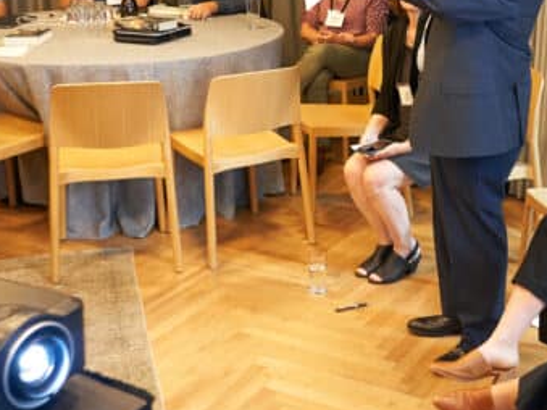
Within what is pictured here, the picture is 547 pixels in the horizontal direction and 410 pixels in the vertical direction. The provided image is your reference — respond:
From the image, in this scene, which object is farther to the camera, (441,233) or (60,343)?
(441,233)

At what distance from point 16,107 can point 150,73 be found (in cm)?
66

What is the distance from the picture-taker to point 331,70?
4798mm

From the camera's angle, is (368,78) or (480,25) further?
(368,78)

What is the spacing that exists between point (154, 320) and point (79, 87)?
2.93 ft

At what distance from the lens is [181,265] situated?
3.97 meters

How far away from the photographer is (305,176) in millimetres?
4111

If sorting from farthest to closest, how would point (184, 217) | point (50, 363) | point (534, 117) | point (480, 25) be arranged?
point (184, 217) > point (534, 117) > point (480, 25) > point (50, 363)

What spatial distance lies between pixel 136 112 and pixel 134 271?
693 mm

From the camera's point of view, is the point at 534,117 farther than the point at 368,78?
No

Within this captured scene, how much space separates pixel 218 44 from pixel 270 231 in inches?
34.5

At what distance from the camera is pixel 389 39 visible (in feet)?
12.0

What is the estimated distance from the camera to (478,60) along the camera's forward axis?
2.77 metres

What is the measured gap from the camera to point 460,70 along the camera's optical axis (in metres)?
2.79

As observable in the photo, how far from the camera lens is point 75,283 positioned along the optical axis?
12.6ft

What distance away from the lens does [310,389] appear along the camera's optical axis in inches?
119

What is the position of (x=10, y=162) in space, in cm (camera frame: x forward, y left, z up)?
(460, 122, 21)

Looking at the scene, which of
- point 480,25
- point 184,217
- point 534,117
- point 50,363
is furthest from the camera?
point 184,217

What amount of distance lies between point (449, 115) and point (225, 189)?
1792 mm

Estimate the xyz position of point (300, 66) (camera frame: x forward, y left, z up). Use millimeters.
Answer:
(4787, -140, 701)

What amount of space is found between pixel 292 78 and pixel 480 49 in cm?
124

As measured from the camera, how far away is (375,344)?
3283mm

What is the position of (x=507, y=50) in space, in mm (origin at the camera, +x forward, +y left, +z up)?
(2807, -711, 469)
